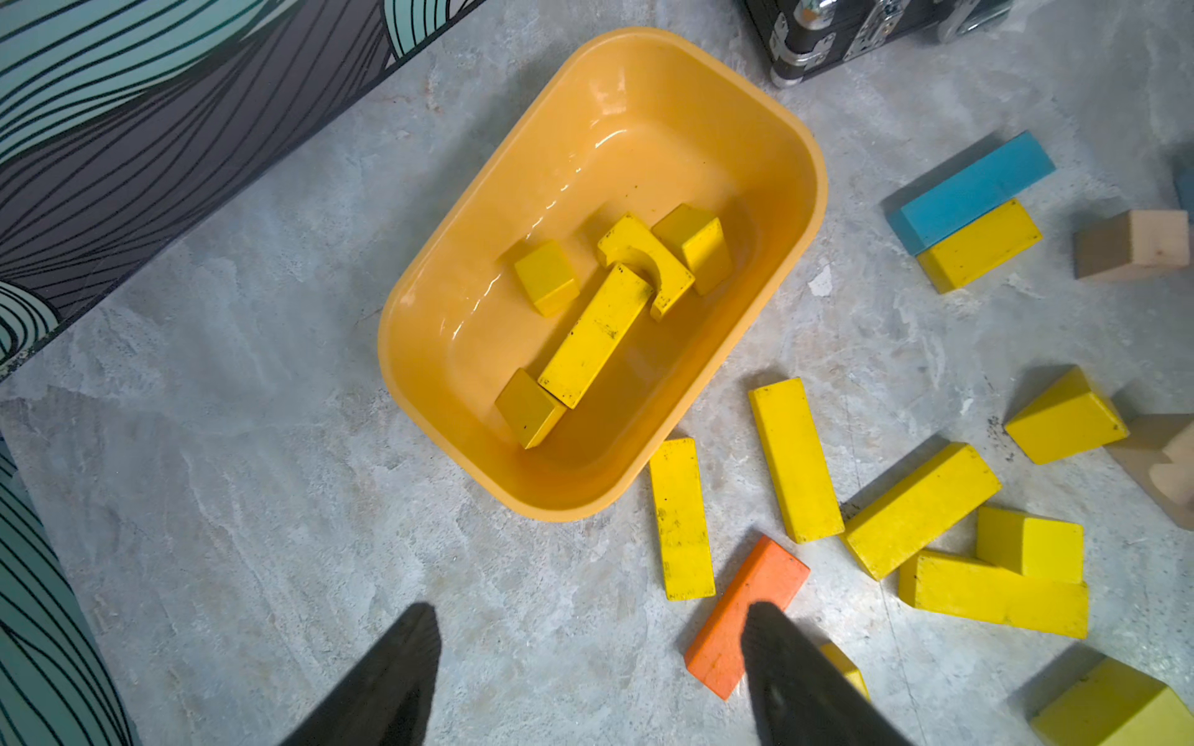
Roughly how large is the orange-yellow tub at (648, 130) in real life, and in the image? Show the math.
Actual span ≈ 24.6 cm
Endpoints: (455, 460), (743, 78)
Apparent span = √((743 − 455)² + (460 − 78)²) = 478 px
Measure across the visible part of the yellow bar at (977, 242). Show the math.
Actual span ≈ 2.9 cm
Endpoints: (967, 225), (992, 268)
Apparent span = √((992 − 967)² + (268 − 225)²) = 50 px
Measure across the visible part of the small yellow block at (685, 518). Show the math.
Actual span ≈ 2.9 cm
Endpoints: (657, 523), (704, 516)
Apparent span = √((704 − 657)² + (523 − 516)²) = 48 px
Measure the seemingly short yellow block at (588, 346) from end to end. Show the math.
Actual span ≈ 8.9 cm
Endpoints: (554, 396), (637, 275)
Apparent span = √((637 − 554)² + (396 − 275)²) = 147 px
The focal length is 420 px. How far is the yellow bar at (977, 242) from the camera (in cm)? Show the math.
Depth = focal length × actual span / apparent span = 420 × 2.9 / 50 = 24.4 cm
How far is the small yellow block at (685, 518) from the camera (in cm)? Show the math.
Depth = focal length × actual span / apparent span = 420 × 2.9 / 48 = 25.4 cm
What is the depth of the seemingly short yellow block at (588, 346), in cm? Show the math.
Depth = focal length × actual span / apparent span = 420 × 8.9 / 147 = 25.4 cm
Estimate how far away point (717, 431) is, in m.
0.273
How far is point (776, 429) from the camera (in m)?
0.256
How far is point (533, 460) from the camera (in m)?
0.268
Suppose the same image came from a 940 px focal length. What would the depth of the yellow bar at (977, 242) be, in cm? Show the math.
Depth = focal length × actual span / apparent span = 940 × 2.9 / 50 = 54.5 cm
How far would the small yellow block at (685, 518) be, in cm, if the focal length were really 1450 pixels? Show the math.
Depth = focal length × actual span / apparent span = 1450 × 2.9 / 48 = 87.6 cm
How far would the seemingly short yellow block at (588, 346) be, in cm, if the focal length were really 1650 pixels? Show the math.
Depth = focal length × actual span / apparent span = 1650 × 8.9 / 147 = 99.9 cm
